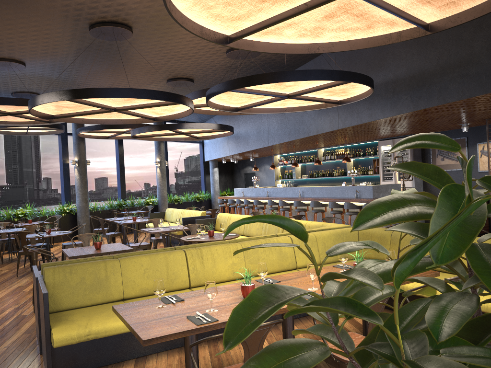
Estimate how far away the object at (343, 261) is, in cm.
408.7
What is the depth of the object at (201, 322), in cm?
288.2
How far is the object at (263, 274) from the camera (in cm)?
364.8
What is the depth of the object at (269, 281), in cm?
381.2
